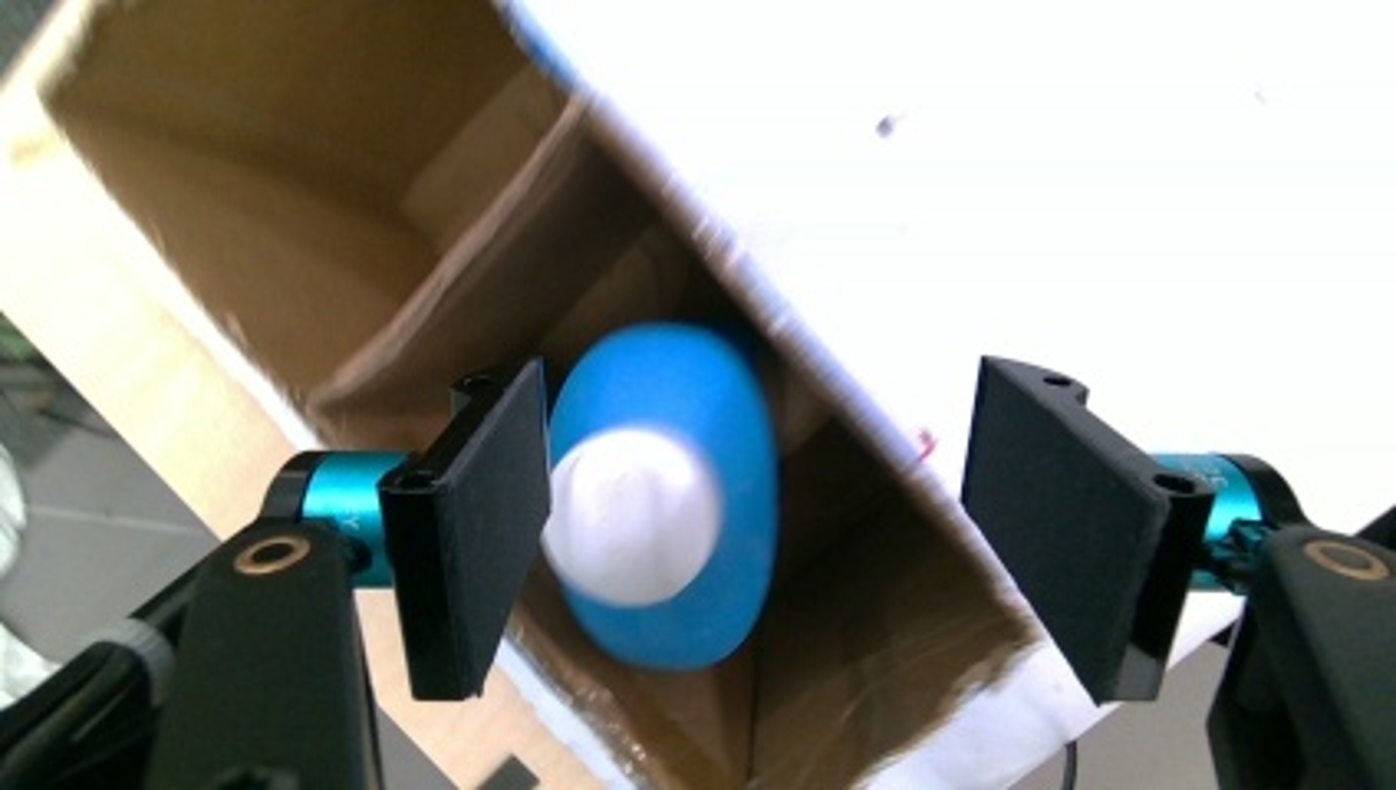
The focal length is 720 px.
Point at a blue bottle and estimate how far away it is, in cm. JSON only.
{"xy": [660, 525], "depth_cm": 13.1}
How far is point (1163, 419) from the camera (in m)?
0.299
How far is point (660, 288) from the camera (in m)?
0.309
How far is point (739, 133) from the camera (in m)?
0.305
